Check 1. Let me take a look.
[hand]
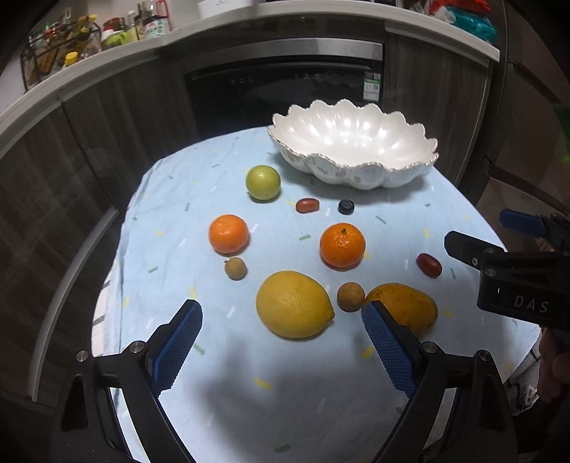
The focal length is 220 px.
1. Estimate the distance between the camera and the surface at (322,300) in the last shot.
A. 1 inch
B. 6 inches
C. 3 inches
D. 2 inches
B
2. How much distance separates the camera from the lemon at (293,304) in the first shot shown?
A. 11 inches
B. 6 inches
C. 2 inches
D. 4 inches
B
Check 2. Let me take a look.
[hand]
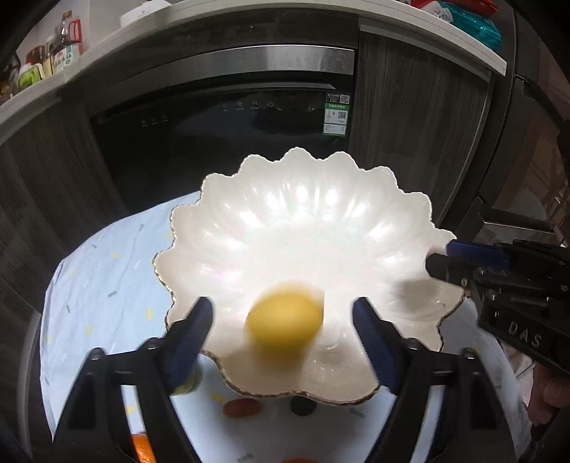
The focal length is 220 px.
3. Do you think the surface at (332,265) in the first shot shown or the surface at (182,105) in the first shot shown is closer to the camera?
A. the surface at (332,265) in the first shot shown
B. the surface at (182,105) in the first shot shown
A
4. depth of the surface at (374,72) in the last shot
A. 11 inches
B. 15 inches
A
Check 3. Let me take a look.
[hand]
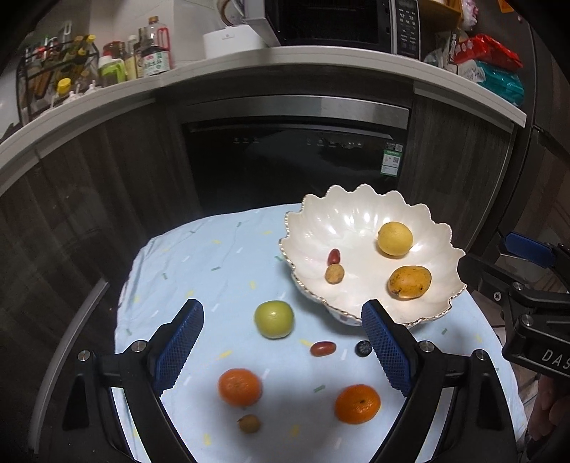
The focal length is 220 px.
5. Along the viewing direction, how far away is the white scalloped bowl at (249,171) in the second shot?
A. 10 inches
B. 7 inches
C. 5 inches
A
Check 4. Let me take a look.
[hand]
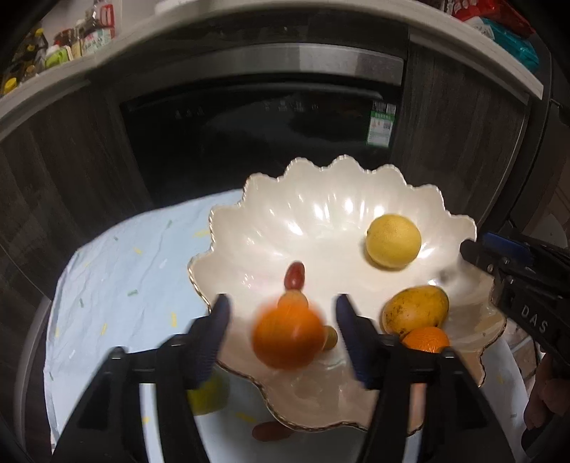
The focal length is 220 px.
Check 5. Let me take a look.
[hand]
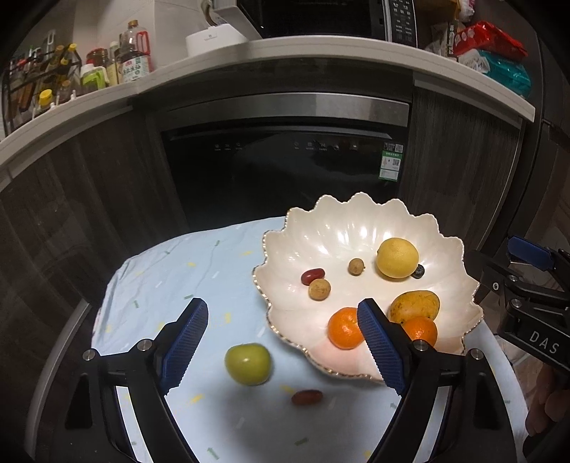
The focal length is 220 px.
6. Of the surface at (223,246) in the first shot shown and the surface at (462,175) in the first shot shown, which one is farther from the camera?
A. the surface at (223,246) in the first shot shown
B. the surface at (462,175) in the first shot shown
B
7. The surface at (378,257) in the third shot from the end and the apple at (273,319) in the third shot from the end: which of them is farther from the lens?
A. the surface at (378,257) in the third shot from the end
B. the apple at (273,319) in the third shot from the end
A
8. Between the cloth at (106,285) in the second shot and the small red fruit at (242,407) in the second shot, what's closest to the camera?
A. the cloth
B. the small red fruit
B
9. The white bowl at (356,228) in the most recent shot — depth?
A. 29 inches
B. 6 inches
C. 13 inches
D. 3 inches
C
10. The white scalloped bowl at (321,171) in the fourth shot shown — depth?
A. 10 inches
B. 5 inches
A
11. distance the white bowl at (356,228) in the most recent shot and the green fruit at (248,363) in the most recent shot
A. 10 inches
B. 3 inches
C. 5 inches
A
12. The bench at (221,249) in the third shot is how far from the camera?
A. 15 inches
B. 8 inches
A
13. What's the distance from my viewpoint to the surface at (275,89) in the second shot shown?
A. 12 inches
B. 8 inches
A
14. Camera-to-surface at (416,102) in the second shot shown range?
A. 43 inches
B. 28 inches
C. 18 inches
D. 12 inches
D
